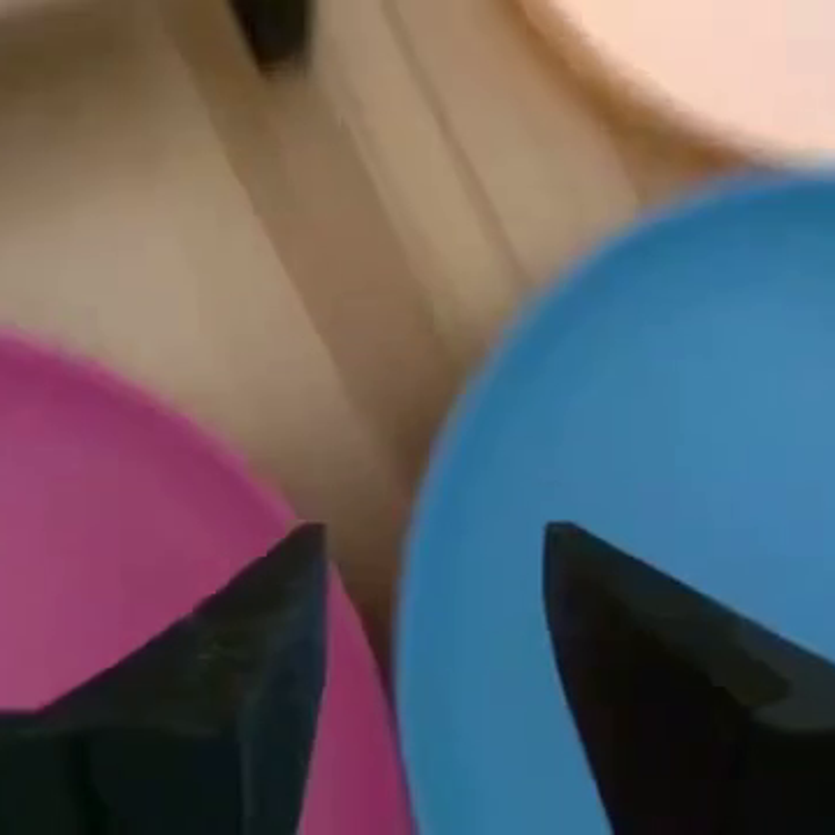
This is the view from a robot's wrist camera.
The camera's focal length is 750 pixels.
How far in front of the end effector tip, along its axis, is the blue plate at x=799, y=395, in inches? That'd be 3.2in.
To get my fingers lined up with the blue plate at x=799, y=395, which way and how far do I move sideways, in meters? It's 0.096m right.
